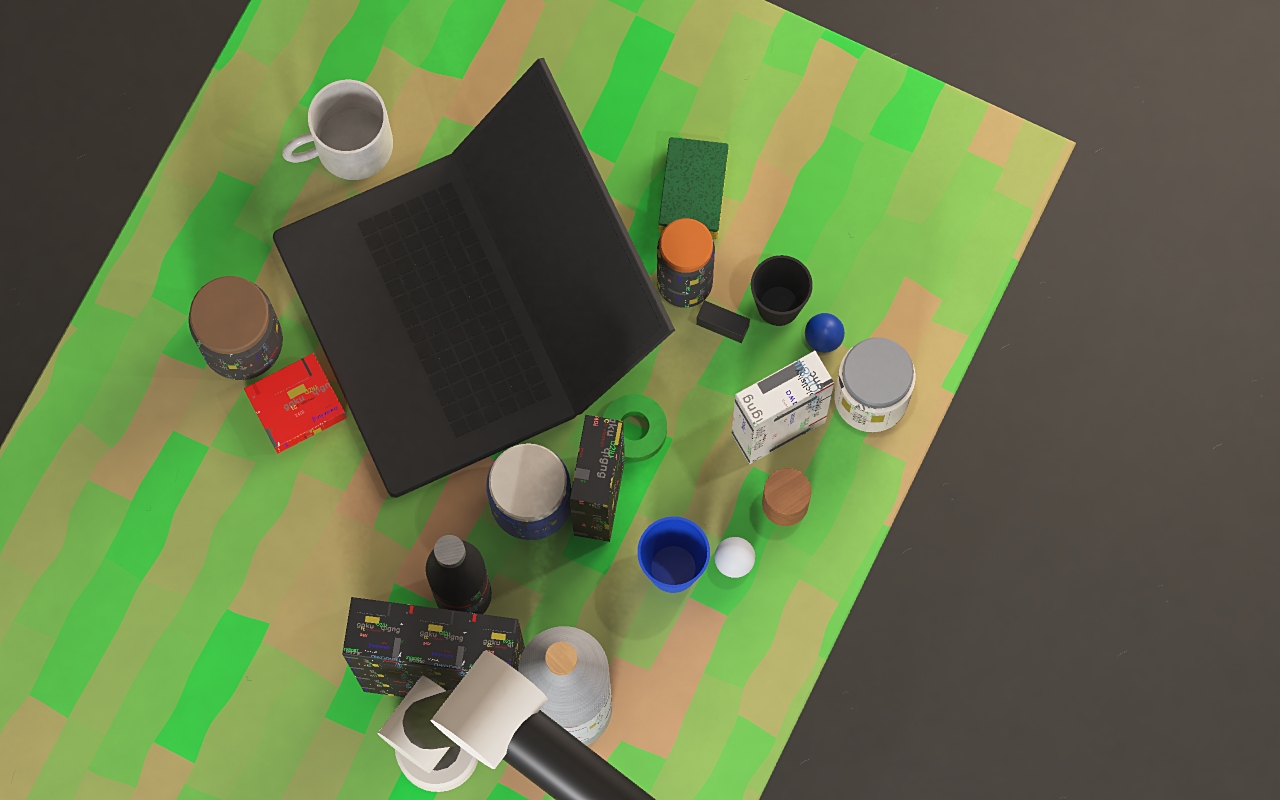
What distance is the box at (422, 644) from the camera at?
I'd estimate 9.9 ft.
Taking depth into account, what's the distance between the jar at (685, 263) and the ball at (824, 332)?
About 0.6 ft apart.
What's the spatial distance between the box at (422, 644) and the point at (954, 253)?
Around 2.5 ft.
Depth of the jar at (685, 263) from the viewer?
It's roughly 10.6 ft from the lens.
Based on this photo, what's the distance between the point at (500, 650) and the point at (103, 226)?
About 4.5 ft apart.
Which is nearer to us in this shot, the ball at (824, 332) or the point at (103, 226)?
The ball at (824, 332), I think.
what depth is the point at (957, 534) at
It's roughly 13.4 ft from the lens.
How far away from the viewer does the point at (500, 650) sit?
It's roughly 9.9 ft from the lens.
